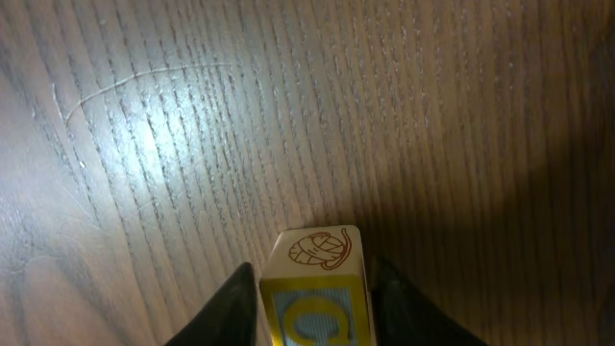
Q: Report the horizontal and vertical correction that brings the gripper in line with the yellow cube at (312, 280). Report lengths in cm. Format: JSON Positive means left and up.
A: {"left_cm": -0.2, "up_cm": 1.1}
